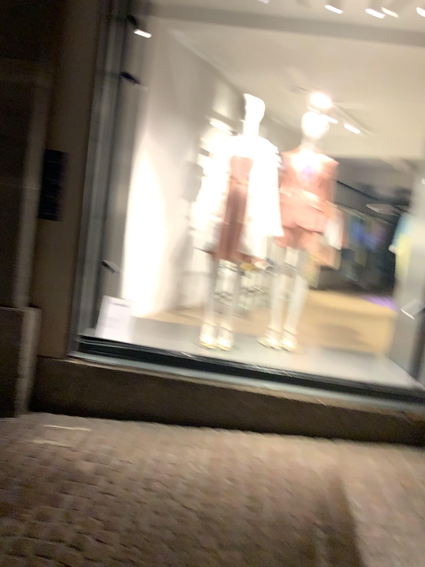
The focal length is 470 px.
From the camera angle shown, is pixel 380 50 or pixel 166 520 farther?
pixel 380 50

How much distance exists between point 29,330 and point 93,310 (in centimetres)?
45

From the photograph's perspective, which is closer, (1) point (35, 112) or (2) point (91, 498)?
(2) point (91, 498)

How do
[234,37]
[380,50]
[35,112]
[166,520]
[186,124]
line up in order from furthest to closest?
[234,37] → [380,50] → [186,124] → [35,112] → [166,520]

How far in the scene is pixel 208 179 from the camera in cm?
343

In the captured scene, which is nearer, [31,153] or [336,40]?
[31,153]

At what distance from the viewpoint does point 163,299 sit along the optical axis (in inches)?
170

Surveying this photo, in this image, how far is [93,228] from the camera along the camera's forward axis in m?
3.13

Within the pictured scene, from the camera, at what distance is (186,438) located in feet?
9.21

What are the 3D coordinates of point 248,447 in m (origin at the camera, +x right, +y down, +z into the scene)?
(0.21, 0.97, 2.68)

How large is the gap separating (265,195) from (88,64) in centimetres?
148

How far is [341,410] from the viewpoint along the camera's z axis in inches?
121

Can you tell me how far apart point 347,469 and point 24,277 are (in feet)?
7.57

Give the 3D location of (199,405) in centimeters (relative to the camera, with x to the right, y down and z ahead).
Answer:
(-8, 85, 312)

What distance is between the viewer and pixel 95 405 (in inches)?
124

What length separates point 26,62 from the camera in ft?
9.51

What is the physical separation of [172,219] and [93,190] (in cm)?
67

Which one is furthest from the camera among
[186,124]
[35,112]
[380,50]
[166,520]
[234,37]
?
[234,37]

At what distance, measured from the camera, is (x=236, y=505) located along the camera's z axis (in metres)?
2.28

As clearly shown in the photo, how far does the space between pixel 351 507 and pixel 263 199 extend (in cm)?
206

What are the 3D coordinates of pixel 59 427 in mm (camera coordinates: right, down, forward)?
(-947, 936, 2928)

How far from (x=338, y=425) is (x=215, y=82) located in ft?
8.52

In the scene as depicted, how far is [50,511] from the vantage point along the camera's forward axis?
2.12 metres
